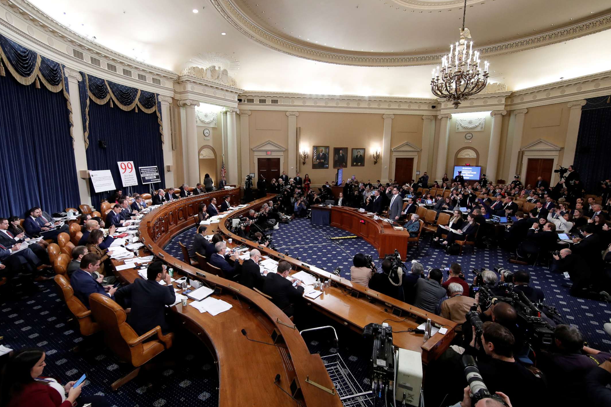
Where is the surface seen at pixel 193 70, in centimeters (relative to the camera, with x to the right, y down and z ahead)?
(-456, -539, 1210)

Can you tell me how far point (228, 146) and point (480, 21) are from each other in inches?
427

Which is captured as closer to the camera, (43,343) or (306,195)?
(43,343)

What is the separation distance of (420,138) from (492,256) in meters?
11.3

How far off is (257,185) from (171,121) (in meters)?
4.95

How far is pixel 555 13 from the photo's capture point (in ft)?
33.2

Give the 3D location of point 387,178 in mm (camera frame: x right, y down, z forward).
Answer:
(4564, -1399, 17728)

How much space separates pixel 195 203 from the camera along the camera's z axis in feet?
34.2

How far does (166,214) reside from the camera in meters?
8.34

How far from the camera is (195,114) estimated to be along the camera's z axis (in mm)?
12449

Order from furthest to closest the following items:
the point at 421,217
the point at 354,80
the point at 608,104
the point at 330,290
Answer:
the point at 354,80, the point at 608,104, the point at 421,217, the point at 330,290

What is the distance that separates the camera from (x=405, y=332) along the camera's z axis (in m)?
3.12

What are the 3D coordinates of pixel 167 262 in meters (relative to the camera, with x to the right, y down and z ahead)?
(-2.05, 0.88, 4.38)

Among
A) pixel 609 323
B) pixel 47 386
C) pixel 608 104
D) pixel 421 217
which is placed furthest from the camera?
pixel 608 104

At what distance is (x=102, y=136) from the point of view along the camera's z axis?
30.2 ft

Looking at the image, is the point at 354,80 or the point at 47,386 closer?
the point at 47,386

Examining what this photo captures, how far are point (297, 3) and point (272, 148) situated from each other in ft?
24.9

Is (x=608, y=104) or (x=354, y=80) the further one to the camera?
(x=354, y=80)

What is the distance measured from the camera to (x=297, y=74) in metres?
14.7

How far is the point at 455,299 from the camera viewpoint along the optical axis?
11.6 ft

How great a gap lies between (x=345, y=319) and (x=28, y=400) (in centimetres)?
263

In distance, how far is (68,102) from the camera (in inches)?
309

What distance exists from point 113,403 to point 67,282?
4.69ft
